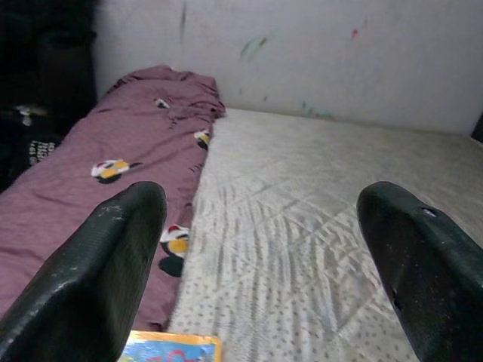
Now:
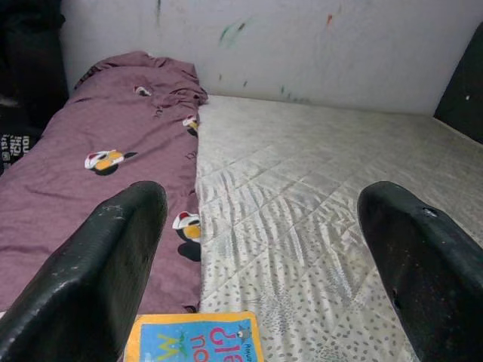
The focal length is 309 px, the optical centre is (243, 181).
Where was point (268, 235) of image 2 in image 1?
[257, 255]
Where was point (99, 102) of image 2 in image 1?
[117, 113]
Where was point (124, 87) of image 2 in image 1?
[144, 99]
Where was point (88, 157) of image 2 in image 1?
[96, 166]
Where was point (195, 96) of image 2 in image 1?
[211, 109]
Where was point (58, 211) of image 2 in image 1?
[55, 216]
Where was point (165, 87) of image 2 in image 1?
[184, 99]
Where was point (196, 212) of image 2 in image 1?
[188, 225]
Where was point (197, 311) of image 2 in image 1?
[164, 329]
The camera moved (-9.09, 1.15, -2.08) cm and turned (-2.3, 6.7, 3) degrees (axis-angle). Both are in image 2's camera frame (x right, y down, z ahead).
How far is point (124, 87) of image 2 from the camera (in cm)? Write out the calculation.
In image 1: (144, 99)
Lens distortion: small
Corrected for the turn = (144, 99) rotated by (2.3, -6.7, -3) degrees = (96, 88)
Parallax in x = 96 - 124 = -28 px
Pixels from centre = 96 - 243 = -147 px
Depth = (focal length · move right - pixels from centre · move ahead) / parallax = (309 · (-9.09) - (-147) · (-2.08)) / (-28) = (-2808.81 - 305.76) / (-28) = -3114.57 / (-28) = 111.2 cm
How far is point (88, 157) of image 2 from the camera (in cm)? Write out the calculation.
In image 1: (96, 166)
Lens distortion: small
Corrected for the turn = (96, 166) rotated by (2.3, -6.7, -3) degrees = (47, 161)
Parallax in x = 47 - 88 = -41 px
Pixels from centre = 47 - 243 = -196 px
Depth = (focal length · move right - pixels from centre · move ahead) / parallax = (309 · (-9.09) - (-196) · (-2.08)) / (-41) = (-2808.81 - 407.68) / (-41) = -3216.49 / (-41) = 78.5 cm
